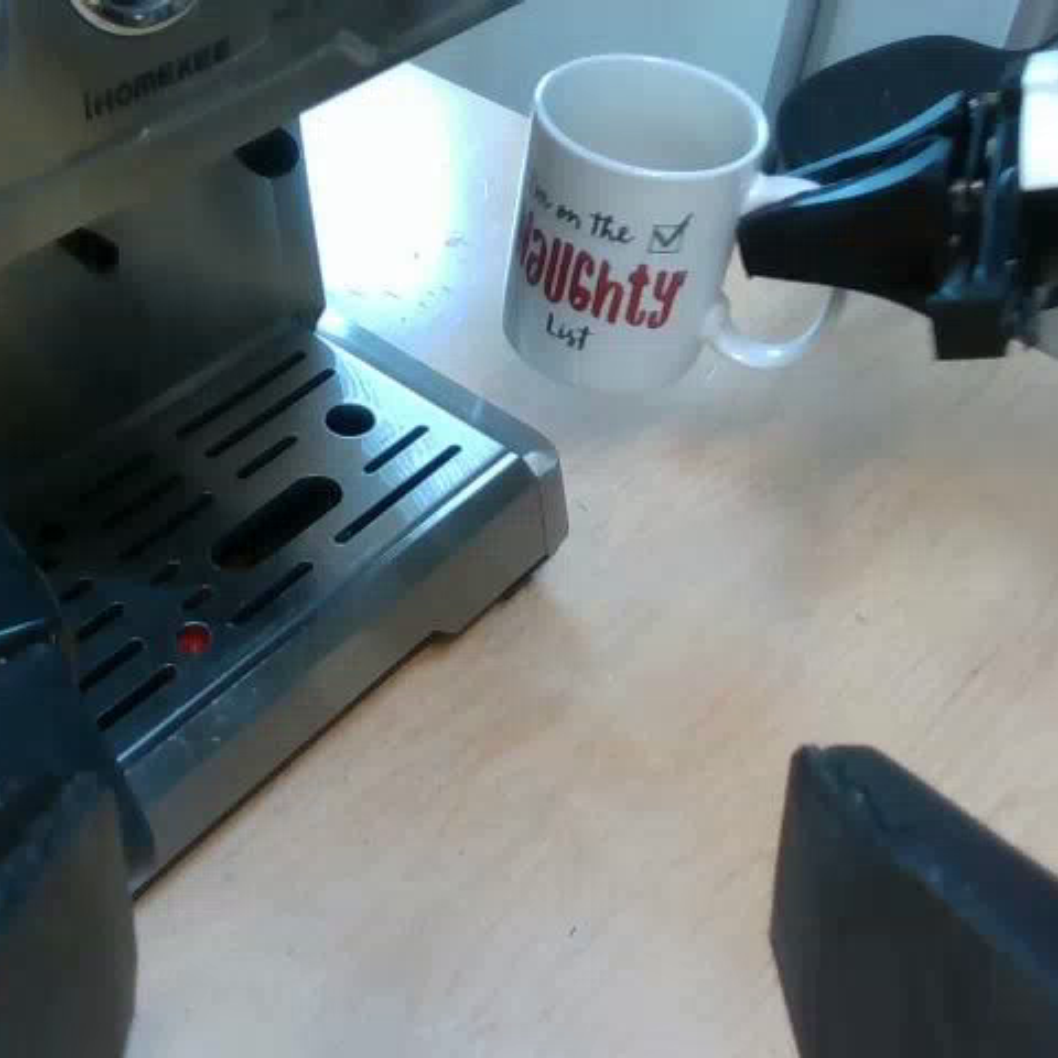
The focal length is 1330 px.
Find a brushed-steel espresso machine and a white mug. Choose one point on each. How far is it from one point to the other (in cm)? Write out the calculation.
Brushed-steel espresso machine: at (60, 505), depth ≈ 45.9 cm
White mug: at (644, 177), depth ≈ 43.4 cm
Offset in the image plane ≈ 22.2 cm
Depth offset = 45.9 - 43.4 = 2.5 cm
Straight-line distance = √(offset in the image plane² + depth offset²) = √(22.2² + 2.5²) = 22.3 cm
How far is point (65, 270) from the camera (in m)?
0.423
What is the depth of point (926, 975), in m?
0.090
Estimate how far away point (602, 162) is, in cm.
43.7
